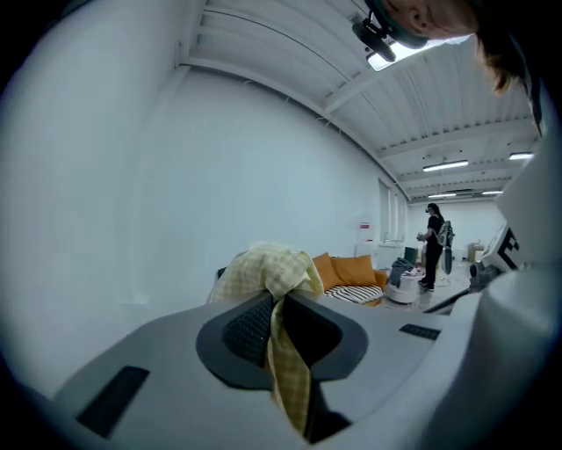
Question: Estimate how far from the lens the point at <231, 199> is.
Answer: 1.05 m

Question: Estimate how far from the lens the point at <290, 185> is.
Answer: 1.35 m

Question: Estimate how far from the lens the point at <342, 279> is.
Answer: 1.31 m

